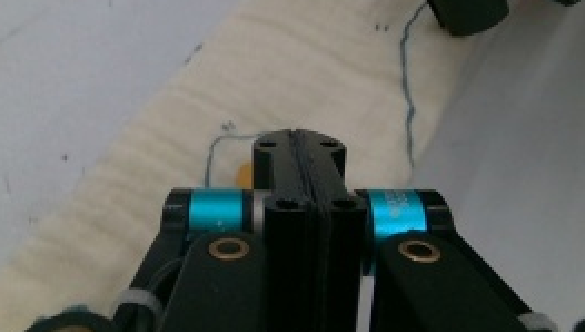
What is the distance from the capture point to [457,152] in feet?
0.54

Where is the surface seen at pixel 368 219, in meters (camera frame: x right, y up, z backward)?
(0.012, -0.009, -0.081)

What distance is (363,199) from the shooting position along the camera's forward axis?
8.0 cm

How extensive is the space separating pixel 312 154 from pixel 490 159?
0.306ft

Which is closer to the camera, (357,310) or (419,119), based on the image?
(357,310)

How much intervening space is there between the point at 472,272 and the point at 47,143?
11.9 cm

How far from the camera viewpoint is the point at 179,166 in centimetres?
10.6

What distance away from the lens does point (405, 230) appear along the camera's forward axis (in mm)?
81

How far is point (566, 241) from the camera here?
155 mm

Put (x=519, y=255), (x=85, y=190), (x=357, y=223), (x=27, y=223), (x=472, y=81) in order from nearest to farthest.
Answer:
(x=357, y=223)
(x=85, y=190)
(x=27, y=223)
(x=519, y=255)
(x=472, y=81)

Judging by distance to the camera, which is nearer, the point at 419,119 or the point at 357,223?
the point at 357,223

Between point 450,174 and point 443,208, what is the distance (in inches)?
3.08

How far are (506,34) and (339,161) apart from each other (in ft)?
0.44

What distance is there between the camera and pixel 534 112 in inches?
7.00

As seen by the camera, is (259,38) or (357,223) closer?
(357,223)

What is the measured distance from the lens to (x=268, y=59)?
0.13 meters

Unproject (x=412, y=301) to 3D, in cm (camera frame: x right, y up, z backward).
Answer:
(1.5, -1.7, -6.3)

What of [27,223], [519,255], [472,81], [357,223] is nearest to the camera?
[357,223]

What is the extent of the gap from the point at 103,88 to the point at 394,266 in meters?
0.11

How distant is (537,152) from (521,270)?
0.04 metres

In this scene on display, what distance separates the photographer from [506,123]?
0.17 m

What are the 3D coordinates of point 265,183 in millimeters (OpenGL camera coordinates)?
(-6, -4, -97)

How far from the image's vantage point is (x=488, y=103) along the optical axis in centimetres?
17.6
